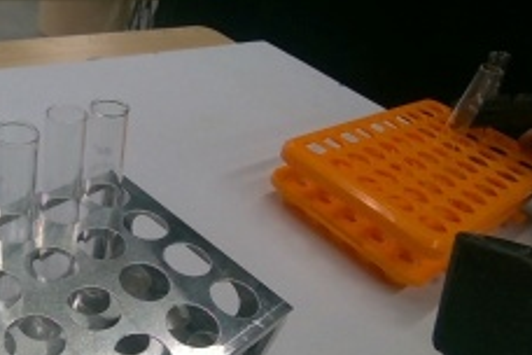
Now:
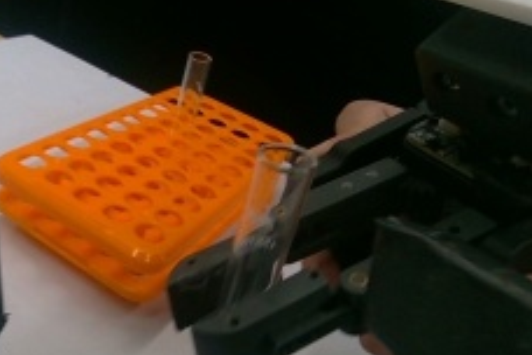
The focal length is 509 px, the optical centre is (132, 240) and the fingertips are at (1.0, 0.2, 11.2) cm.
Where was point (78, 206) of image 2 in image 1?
[364, 190]
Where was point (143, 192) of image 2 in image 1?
[418, 189]
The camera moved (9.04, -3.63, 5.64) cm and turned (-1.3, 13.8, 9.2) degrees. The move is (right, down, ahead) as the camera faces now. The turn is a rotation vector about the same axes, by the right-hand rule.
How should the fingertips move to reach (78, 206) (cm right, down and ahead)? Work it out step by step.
Same point in image 1: (364, 190)
Lens distortion: small
Without the rotation = (364, 190) rotated by (1.3, -13.8, -9.2) degrees = (218, 158)
Parallax in x = 218 - 78 = 140 px
Pixels from centre = 218 - 132 = 86 px
Depth = (focal length · move right - pixels from centre · move ahead) / parallax = (509 · 9.04 - 86 · 5.64) / 140 = (4601.36 - 485.04) / 140 = 4116.32 / 140 = 29.4 cm
Right of the camera = (x - centre x) · depth / focal length = (78 - 132) · 29.4 / 509 = -3.1 cm
Down from the camera = (y - centre y) · depth / focal length = (206 - 240) · 29.4 / 509 = -2.0 cm
From the fingertips = (right, down, depth) - fingertips = (-3.1, -2.0, 29.4) - (1.0, 0.2, 11.2) = (-4.1, -2.2, 18.2) cm
Between the fingers? no
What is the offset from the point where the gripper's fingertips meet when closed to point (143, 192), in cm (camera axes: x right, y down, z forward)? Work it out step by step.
Same point in image 1: (418, 189)
Lens distortion: small
Without the rotation = (418, 189) rotated by (1.3, -13.8, -9.2) degrees = (263, 151)
Parallax in x = 263 - 143 = 120 px
Pixels from centre = 263 - 132 = 131 px
Depth = (focal length · move right - pixels from centre · move ahead) / parallax = (509 · 9.04 - 131 · 5.64) / 120 = (4601.36 - 738.84) / 120 = 3862.52 / 120 = 32.2 cm
Right of the camera = (x - centre x) · depth / focal length = (143 - 132) · 32.2 / 509 = 0.7 cm
Down from the camera = (y - centre y) · depth / focal length = (192 - 240) · 32.2 / 509 = -3.0 cm
From the fingertips = (right, down, depth) - fingertips = (0.7, -3.0, 32.2) - (1.0, 0.2, 11.2) = (-0.3, -3.2, 21.0) cm
Between the fingers? no
